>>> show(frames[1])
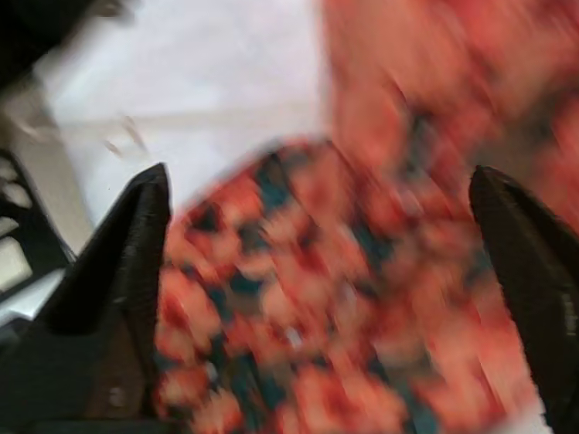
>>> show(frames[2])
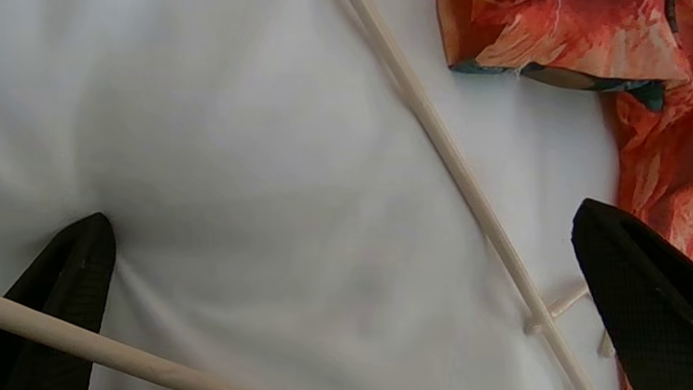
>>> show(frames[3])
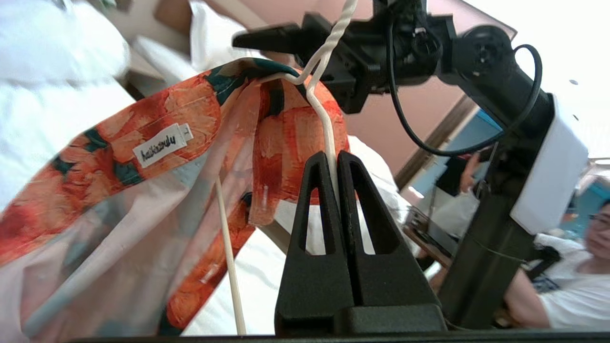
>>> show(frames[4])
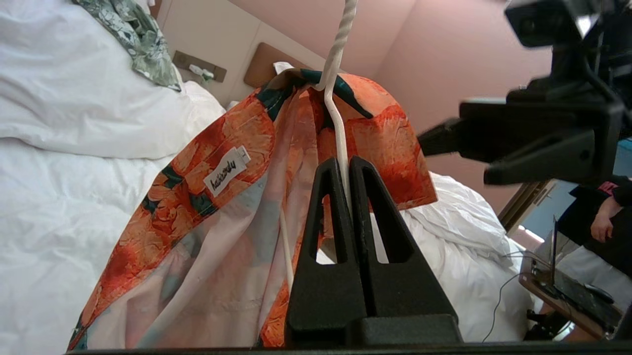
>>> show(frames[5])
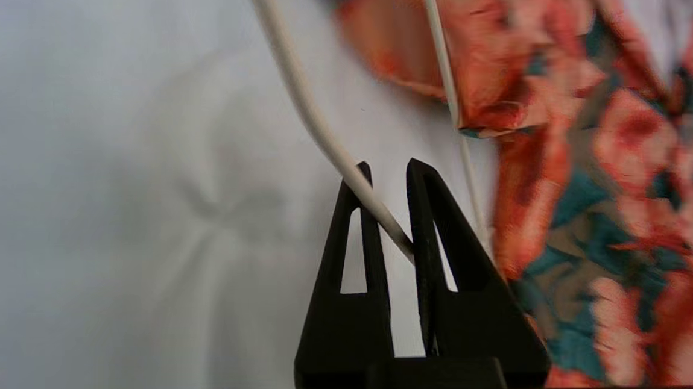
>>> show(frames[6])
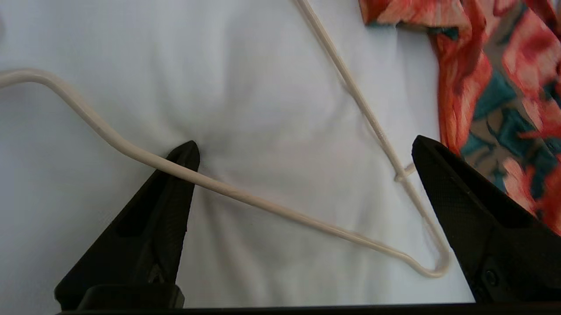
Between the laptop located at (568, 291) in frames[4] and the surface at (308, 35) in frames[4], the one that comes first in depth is the laptop located at (568, 291) in frames[4].
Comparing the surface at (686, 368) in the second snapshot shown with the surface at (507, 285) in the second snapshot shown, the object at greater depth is the surface at (507, 285) in the second snapshot shown.
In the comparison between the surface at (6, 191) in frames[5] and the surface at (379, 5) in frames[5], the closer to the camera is the surface at (6, 191) in frames[5].
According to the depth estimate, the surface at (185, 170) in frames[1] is 0.620 meters from the camera.
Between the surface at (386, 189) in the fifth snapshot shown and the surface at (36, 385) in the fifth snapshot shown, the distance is 0.127 meters.
